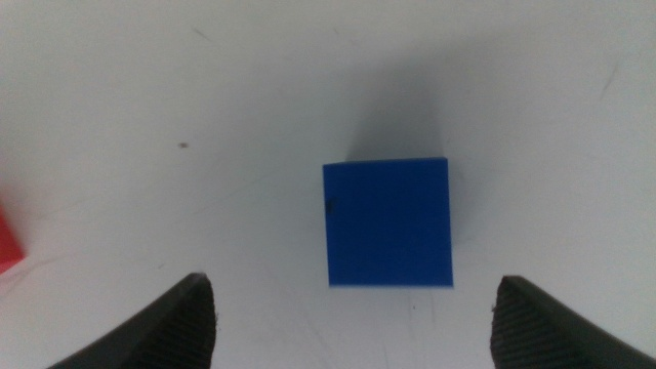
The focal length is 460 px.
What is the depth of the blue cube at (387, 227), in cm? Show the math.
True size ≈ 4.9 cm
Endpoints: (385, 160), (390, 285)
Size in the image = √((390 - 385)² + (285 - 160)²) = 125 px
Depth = focal length × true size / size in the image = 460 × 4.9 / 125 = 18.0 cm
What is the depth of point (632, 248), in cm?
20.8
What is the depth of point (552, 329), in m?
0.090
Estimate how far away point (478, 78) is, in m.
0.218
